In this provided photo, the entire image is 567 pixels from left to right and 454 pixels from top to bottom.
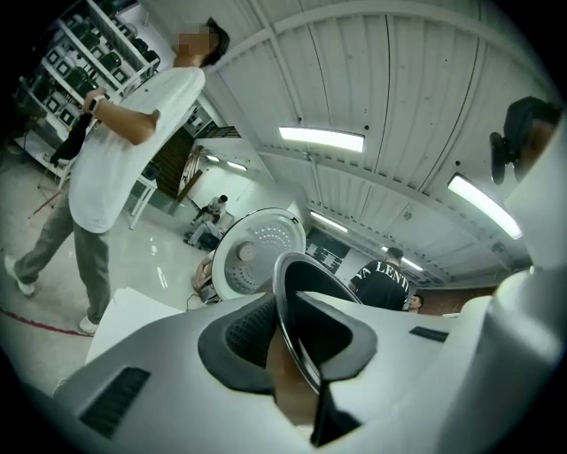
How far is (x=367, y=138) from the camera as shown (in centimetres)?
139.8

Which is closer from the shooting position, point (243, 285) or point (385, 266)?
point (243, 285)

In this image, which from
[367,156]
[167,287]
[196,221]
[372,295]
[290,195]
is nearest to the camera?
[372,295]

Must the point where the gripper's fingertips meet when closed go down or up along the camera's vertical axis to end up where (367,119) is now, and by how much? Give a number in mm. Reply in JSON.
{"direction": "up", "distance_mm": 1314}

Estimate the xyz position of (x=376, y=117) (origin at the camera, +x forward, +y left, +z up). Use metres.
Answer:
(1.077, -1.027, 1.230)

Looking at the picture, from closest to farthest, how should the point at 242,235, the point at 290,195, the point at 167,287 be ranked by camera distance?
1. the point at 242,235
2. the point at 167,287
3. the point at 290,195

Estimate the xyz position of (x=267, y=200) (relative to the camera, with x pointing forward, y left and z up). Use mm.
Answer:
(3826, 516, 748)

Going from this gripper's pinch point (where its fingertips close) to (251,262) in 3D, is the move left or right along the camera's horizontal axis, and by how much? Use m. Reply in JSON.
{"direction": "left", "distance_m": 0.084}

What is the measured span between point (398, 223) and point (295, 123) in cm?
278.3

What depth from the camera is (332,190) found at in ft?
9.808

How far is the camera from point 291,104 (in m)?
1.578

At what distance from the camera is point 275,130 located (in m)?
2.309

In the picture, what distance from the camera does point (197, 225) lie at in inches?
109.83

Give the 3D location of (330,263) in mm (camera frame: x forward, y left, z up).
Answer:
(4476, -1621, -1316)

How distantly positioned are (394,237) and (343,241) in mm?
1913

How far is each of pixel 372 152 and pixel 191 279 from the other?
10.045 ft

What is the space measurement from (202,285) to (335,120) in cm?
272.2

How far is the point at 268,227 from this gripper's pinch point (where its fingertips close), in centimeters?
19.9

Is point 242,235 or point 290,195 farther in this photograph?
point 290,195

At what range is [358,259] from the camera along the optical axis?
4325 mm

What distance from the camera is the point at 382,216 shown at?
255.2 centimetres

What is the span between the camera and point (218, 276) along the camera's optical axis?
235mm

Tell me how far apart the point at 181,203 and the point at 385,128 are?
17.236 feet

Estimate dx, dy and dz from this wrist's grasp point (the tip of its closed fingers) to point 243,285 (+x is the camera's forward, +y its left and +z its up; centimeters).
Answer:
(18.3, 10.6, -8.5)

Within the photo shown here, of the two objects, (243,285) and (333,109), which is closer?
(243,285)

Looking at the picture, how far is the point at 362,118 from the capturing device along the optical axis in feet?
3.907

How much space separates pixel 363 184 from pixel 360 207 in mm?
817
